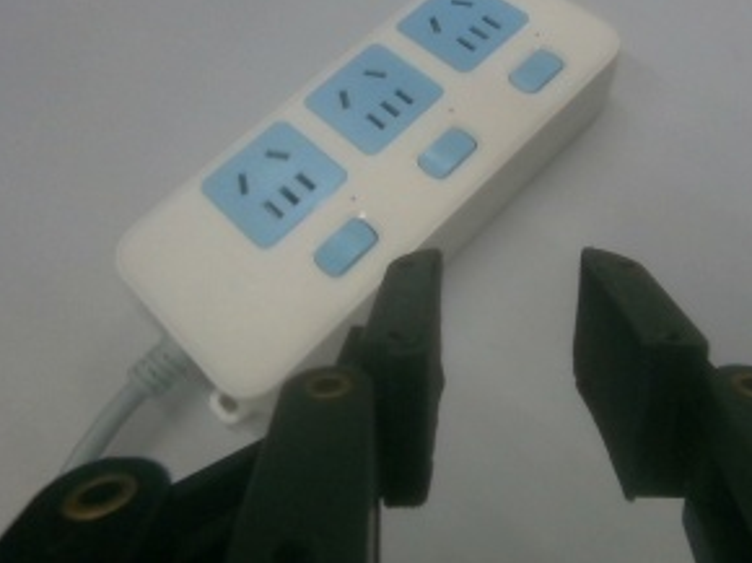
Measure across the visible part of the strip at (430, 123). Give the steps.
Actual size: about 16.4 cm
Opposite edges: (174, 339), (571, 6)
Apparent size = sqrt((571 - 174)^2 + (339 - 6)^2) = 518 px
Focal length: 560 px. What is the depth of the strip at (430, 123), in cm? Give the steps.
Distance from the camera = focal length * actual size / apparent size = 560 * 16.4 / 518 = 17.7 cm
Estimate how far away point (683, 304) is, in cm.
17.8
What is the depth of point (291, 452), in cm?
5.9
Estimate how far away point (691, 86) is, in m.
0.213
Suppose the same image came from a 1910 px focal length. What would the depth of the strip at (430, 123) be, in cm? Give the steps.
Distance from the camera = focal length * actual size / apparent size = 1910 * 16.4 / 518 = 60.5 cm
